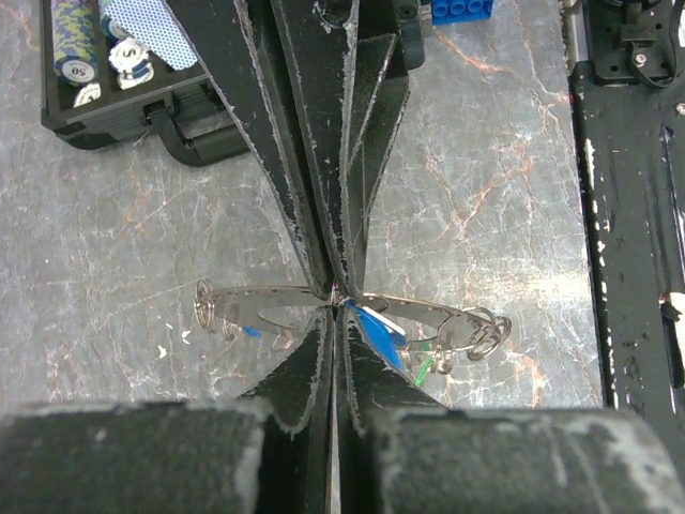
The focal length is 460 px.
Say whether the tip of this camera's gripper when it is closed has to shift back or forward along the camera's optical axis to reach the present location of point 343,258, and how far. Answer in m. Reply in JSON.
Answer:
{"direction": "back", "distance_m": 0.019}

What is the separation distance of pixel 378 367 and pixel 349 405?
0.021 meters

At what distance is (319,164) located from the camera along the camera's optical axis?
0.389 feet

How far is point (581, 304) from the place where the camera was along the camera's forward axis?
356 millimetres

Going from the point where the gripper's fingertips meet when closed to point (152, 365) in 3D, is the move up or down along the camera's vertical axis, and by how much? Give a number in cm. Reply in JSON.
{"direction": "down", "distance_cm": 7.3}

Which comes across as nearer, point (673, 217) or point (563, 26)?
point (673, 217)

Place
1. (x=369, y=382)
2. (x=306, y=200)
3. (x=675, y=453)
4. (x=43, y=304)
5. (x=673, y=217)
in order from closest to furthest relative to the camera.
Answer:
1. (x=369, y=382)
2. (x=306, y=200)
3. (x=675, y=453)
4. (x=673, y=217)
5. (x=43, y=304)

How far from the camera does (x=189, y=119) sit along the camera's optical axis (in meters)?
0.433

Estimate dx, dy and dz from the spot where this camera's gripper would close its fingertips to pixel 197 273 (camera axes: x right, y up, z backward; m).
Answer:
(-0.126, 0.004, -0.260)

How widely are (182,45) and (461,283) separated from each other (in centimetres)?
32.2

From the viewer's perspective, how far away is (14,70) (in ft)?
1.673

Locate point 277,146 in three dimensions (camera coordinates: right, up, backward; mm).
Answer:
(-17, 28, -119)

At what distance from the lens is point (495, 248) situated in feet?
1.237

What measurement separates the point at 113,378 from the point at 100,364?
19mm

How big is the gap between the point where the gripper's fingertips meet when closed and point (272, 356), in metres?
0.245

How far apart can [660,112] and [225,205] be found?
383 mm

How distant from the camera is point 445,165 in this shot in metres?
0.403

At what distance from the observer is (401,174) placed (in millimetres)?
407

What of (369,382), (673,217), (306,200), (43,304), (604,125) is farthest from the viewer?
(43,304)

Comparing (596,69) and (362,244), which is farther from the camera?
(596,69)

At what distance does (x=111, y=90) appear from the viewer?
1.355 feet

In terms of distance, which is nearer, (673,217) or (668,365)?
(668,365)

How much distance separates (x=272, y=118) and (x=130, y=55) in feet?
1.249

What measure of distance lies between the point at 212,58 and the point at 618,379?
353 mm

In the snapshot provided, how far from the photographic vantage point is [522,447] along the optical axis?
0.032 metres

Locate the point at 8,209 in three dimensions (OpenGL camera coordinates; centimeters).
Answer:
(-33.6, 4.8, -45.9)

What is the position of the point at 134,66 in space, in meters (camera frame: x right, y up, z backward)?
(-0.188, 0.172, -0.415)
